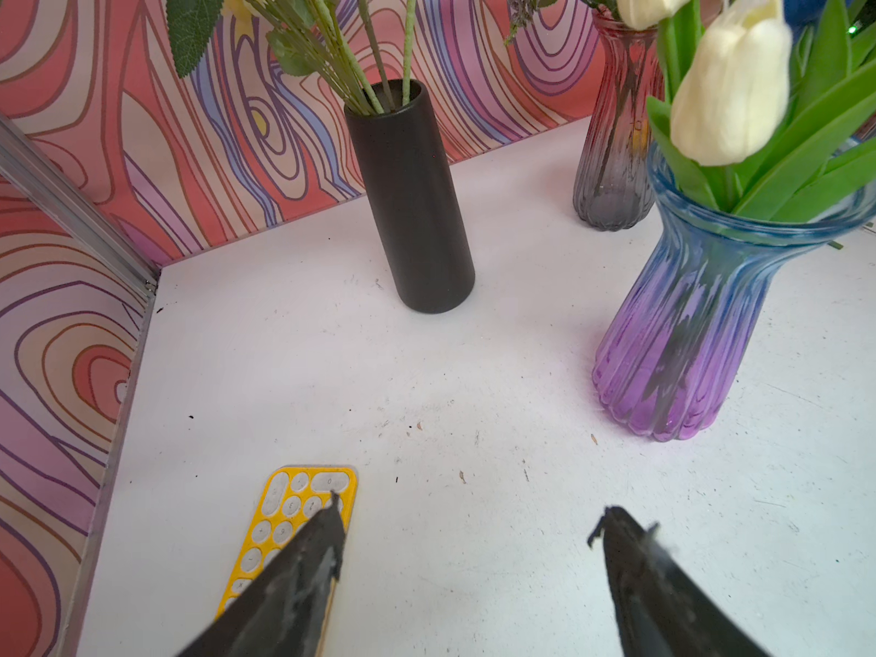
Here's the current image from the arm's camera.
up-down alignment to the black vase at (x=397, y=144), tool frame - Up by 74 millimetres
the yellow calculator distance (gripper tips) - 296 millimetres
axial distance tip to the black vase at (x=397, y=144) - 264 millimetres
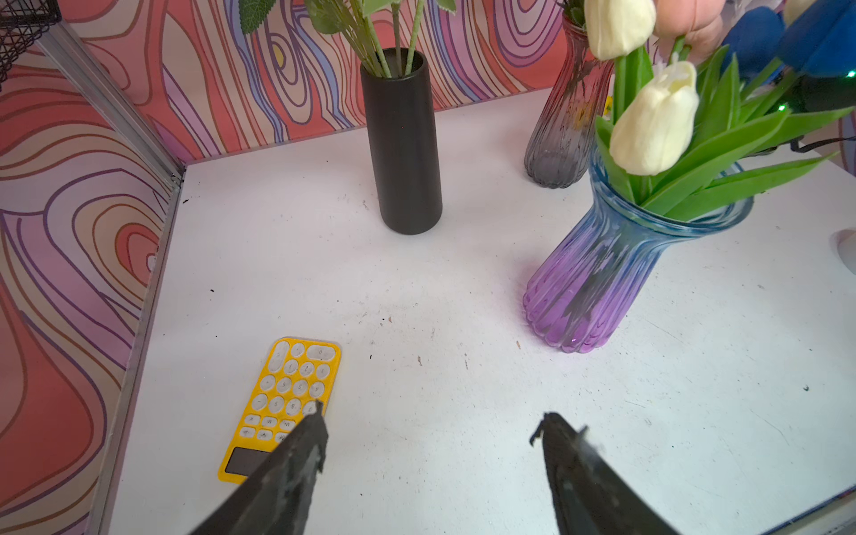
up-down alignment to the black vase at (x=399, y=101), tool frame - Up by 88 millimetres
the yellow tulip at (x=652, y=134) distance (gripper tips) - 152 millimetres
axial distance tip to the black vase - 282 millimetres
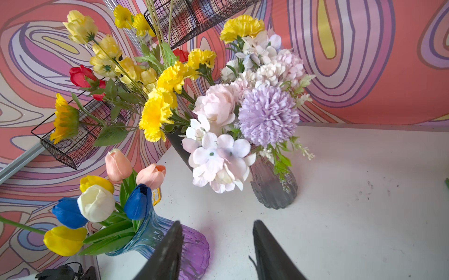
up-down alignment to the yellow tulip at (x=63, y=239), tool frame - Down by 118 millimetres
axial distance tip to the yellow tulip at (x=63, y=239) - 67 millimetres
